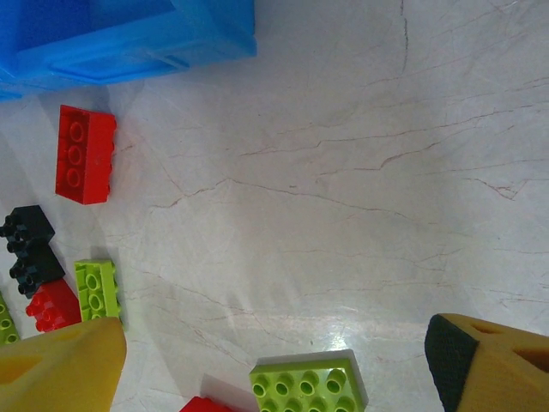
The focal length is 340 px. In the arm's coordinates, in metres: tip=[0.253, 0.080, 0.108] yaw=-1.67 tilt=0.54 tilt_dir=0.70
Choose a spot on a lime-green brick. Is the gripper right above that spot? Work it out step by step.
Lime-green brick: pixel (319, 385)
Going straight down, the gripper lands at: (347, 255)
Offset right in the image ~ -0.015 m
Offset up in the image ~ -0.075 m
Image right, in the arm's axes = (cos(yaw), sin(yaw)) = (cos(-1.67), sin(-1.67)) = (-0.099, -0.995)
Image up, in the arm's axes = (-sin(yaw), cos(yaw)) = (0.995, -0.099)
Move = offset right * image right + offset up * image up = -0.015 * (-0.099, -0.995) + (-0.075) * (0.995, -0.099) = (-0.073, 0.022) m
Goal = tip + move = (0.253, 0.080) + (-0.073, 0.022) = (0.180, 0.102) m
Length of the move = sqrt((-0.073)**2 + 0.022**2) = 0.076 m
Lined up (within 0.02 m)? 0.076 >= 0.02, so no
